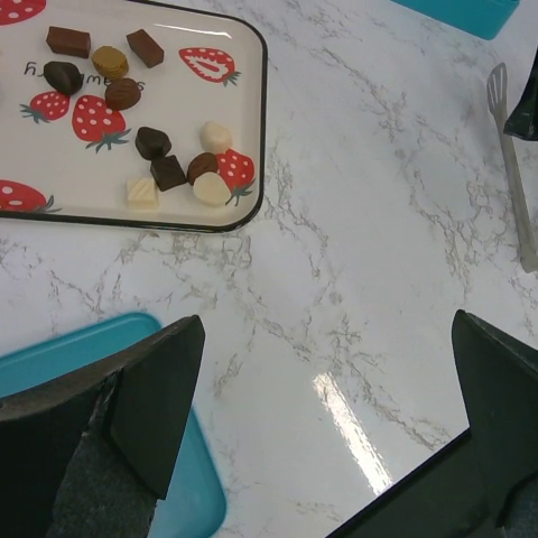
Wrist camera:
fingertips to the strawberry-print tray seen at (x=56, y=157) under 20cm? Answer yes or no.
No
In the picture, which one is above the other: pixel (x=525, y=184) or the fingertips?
Pixel (x=525, y=184)
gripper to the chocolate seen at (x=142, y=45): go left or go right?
left
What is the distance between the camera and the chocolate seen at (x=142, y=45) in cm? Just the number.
44.1
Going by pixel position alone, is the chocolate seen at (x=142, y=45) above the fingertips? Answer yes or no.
Yes
